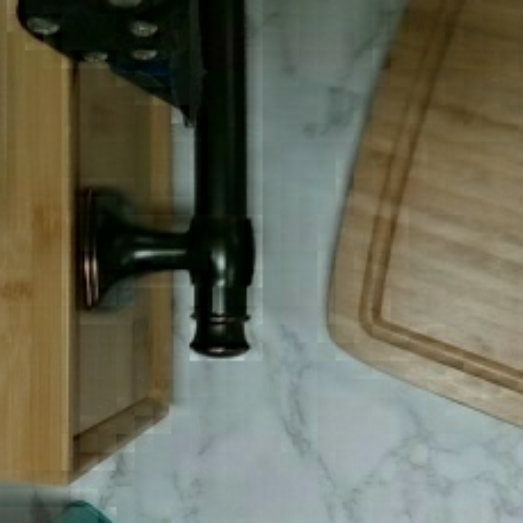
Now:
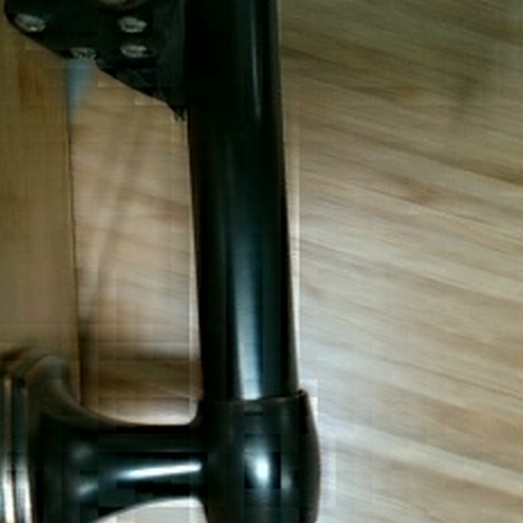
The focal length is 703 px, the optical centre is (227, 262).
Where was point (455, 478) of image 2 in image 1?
out of view
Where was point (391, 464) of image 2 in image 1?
out of view
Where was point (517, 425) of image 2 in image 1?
out of view
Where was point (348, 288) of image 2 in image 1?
out of view
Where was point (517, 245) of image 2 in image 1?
out of view
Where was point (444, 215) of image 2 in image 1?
out of view
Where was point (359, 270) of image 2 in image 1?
out of view
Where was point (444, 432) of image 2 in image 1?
out of view
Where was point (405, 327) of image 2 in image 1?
out of view
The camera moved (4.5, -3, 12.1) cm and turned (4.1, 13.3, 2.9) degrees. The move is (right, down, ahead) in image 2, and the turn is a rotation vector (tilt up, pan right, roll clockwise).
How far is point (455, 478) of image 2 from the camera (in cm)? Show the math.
In image 1: out of view, so can't triangulate
Estimated depth ≈ 22.6 cm
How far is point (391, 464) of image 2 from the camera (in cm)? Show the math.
In image 1: out of view, so can't triangulate
Estimated depth ≈ 22.5 cm
